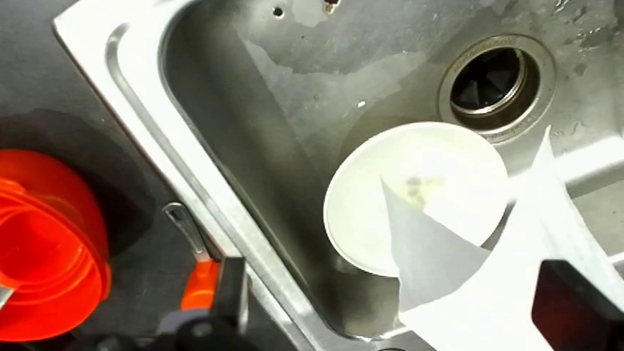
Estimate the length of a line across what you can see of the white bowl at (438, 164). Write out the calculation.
Real span ~ 17.4 cm
Edges: (325, 228), (502, 161)
Apparent span = sqrt((502 - 325)**2 + (228 - 161)**2) = 189 px
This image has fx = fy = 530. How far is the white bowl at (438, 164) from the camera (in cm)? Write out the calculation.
Depth = focal length * real span / apparent span = 530 * 17.4 / 189 = 48.8 cm
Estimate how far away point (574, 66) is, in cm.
50.5
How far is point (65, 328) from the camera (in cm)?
39.5
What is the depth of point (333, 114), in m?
0.521
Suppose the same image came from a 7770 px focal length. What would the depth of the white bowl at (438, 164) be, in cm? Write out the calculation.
Depth = focal length * real span / apparent span = 7770 * 17.4 / 189 = 715.3 cm
